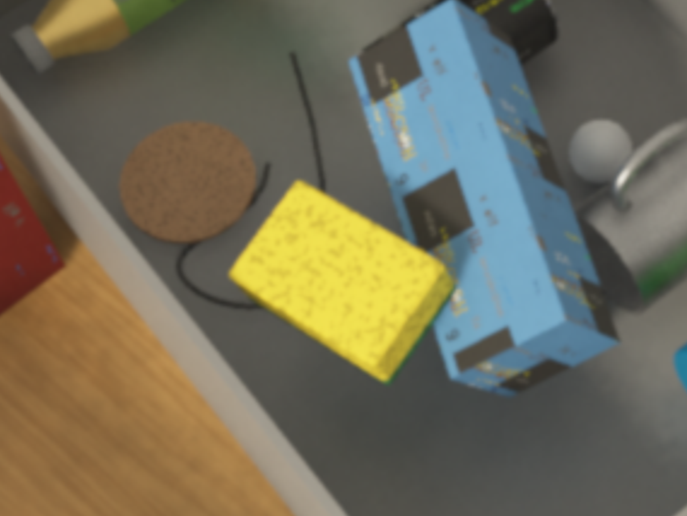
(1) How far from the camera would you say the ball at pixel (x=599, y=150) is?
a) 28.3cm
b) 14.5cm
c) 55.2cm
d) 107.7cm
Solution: d
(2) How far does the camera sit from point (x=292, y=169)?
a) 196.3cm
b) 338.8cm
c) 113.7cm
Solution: c
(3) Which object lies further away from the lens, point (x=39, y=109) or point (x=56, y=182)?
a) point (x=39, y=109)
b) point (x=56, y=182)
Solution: a
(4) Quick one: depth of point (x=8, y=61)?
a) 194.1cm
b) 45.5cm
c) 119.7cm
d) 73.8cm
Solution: c
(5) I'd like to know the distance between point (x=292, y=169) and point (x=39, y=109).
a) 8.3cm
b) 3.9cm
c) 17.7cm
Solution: c
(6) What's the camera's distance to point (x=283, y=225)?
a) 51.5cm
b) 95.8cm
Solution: b
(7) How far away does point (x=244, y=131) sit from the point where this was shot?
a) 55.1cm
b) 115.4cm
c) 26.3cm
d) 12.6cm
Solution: b
